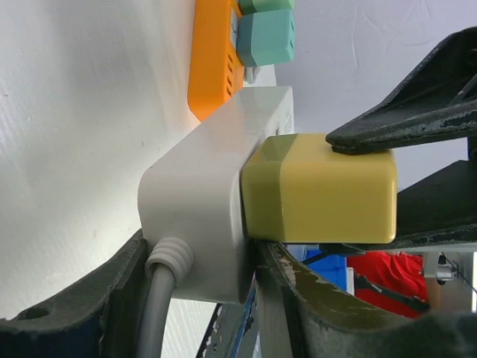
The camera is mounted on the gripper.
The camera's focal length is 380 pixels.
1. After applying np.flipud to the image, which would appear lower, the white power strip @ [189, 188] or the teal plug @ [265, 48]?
the teal plug
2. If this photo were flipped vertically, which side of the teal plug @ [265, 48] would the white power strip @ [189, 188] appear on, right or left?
left
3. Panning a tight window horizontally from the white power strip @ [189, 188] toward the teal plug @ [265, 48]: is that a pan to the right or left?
right
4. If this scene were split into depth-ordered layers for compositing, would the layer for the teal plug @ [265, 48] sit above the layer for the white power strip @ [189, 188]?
no
